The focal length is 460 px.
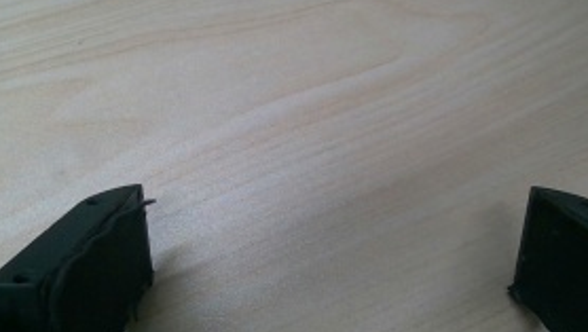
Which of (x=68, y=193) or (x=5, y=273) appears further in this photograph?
(x=68, y=193)

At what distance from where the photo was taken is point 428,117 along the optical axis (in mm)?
124

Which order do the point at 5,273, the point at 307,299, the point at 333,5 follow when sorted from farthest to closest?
the point at 333,5 > the point at 307,299 > the point at 5,273

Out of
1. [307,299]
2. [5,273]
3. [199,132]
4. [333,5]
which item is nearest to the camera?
[5,273]

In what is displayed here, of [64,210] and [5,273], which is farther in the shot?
[64,210]

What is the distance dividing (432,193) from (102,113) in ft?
0.294

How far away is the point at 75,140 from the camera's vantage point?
0.398 ft

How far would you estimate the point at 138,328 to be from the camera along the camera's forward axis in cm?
9.6

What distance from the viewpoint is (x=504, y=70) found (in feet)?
0.434

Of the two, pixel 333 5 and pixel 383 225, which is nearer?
pixel 383 225

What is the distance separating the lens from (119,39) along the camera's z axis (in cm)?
14.0

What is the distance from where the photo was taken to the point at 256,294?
100 mm

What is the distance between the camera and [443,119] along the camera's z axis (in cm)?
12.4

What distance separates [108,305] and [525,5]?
14.6 cm

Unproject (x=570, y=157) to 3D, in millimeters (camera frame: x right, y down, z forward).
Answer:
(71, -2, 117)

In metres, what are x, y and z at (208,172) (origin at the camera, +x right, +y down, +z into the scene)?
(-0.021, 0.002, 0.116)

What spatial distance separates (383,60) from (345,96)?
0.018m

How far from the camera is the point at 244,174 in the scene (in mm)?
116

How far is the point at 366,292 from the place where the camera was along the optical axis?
3.92 inches

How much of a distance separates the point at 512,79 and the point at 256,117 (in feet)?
0.240

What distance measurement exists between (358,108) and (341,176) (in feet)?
0.072

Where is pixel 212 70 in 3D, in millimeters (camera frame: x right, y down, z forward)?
(-23, -27, 133)
